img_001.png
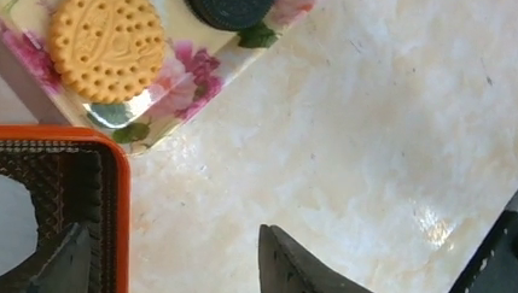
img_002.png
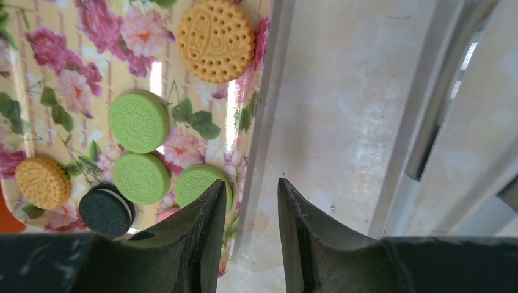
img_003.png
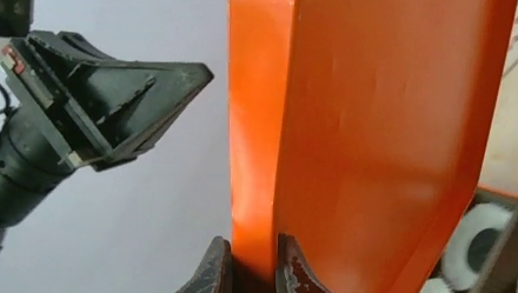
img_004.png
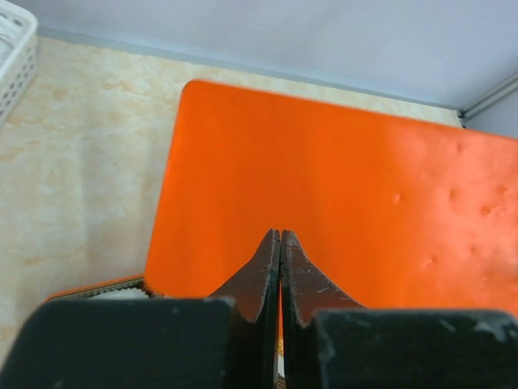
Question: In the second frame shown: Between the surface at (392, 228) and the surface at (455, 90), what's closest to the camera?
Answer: surface at (455, 90)

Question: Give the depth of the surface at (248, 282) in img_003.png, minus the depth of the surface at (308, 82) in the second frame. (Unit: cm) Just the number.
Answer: -6.5

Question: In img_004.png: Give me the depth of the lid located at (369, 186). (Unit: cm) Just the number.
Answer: 25.6

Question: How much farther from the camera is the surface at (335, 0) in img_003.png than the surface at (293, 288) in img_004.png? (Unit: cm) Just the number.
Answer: 6.2

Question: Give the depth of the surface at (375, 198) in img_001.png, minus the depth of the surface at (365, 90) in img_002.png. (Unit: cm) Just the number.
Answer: 16.2

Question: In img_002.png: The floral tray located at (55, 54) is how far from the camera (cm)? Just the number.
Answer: 19.2

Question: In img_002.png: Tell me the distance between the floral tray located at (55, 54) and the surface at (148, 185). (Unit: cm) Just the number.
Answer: 11.8

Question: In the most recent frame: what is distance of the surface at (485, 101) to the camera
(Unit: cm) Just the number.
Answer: 83.8

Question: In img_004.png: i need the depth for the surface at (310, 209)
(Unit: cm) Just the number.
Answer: 26.7

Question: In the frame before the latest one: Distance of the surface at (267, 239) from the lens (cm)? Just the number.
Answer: 11.4

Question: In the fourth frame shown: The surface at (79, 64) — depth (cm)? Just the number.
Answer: 50.3

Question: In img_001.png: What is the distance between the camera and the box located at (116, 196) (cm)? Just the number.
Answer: 16.9

